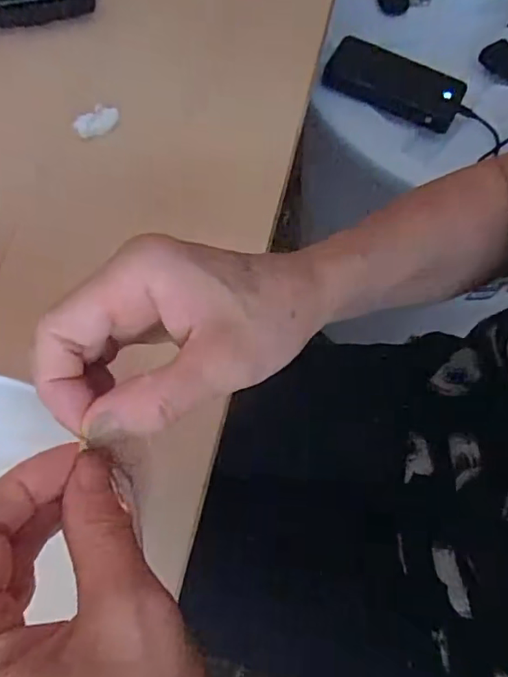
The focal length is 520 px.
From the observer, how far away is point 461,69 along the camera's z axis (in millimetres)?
654

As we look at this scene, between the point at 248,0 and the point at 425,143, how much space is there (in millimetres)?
289

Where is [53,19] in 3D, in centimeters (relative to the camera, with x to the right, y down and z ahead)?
(-19.5, -31.0, 50.9)

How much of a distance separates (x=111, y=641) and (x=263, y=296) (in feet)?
0.425

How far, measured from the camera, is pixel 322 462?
44.8cm

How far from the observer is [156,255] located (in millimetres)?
202

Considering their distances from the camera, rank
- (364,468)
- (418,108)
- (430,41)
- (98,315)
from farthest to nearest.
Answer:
1. (430,41)
2. (418,108)
3. (364,468)
4. (98,315)

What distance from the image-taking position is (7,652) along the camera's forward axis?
138 mm

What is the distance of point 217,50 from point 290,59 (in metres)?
0.100

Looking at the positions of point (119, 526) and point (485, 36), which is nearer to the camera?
point (119, 526)

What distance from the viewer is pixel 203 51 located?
2.273ft

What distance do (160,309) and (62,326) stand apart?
37mm

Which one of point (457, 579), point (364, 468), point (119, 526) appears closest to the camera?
point (119, 526)

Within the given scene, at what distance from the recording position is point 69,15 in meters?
0.509

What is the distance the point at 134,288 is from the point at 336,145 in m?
0.459

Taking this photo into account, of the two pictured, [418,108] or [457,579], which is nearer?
[457,579]

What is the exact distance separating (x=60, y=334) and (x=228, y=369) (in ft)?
0.212

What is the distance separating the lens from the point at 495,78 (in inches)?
25.66

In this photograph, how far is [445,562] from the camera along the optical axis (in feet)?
1.266

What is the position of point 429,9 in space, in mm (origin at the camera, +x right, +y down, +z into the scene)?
(236, -441, 703)

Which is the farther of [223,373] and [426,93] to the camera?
[426,93]

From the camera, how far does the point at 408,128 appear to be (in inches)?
23.88

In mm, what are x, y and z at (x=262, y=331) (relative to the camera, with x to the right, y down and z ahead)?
(3, -3, 209)
